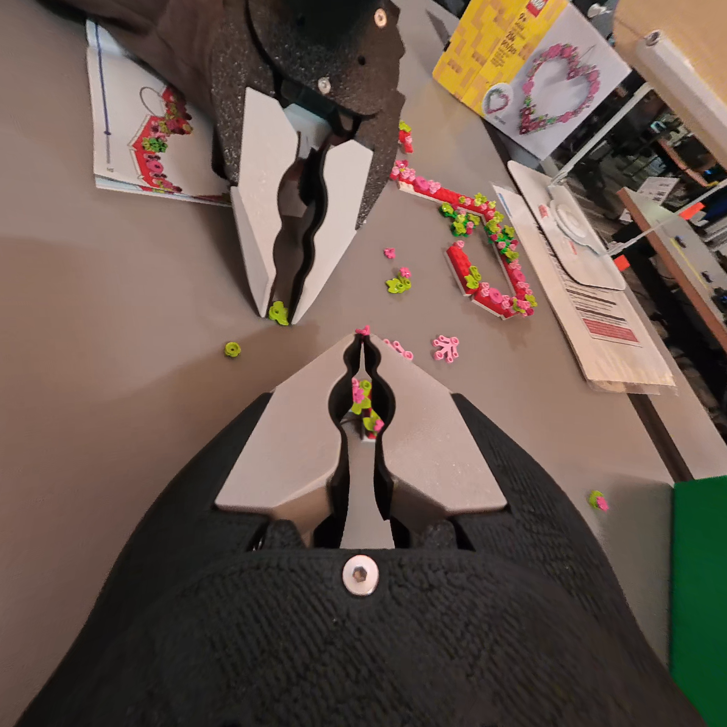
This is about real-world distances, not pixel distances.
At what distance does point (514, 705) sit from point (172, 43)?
313mm

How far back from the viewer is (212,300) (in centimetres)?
16.8

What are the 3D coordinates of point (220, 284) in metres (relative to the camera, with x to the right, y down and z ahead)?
(-0.082, -0.045, 0.174)

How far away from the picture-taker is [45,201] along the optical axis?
15.0cm

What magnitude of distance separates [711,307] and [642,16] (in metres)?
1.288

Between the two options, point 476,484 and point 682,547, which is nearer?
point 476,484

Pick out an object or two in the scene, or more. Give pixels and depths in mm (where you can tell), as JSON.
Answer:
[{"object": "open booklet", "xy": [149, 149], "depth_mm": 187}, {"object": "counter", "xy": [118, 393], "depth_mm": 132}, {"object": "yellow box", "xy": [519, 67], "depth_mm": 439}, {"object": "pink flower", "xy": [362, 330]}, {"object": "green sheet", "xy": [700, 590], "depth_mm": 220}]

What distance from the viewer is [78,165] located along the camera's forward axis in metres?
0.165

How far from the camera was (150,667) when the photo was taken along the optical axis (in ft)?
0.135

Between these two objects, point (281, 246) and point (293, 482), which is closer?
point (293, 482)

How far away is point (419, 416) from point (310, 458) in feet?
0.107

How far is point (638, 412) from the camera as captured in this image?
0.329 meters

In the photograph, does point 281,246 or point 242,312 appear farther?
point 281,246

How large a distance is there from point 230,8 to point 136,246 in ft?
0.368

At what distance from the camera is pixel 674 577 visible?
238 mm

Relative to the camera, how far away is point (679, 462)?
1.063 ft

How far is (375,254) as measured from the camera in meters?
0.244

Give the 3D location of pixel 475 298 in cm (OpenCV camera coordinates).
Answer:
(10.0, -5.8, 27.3)
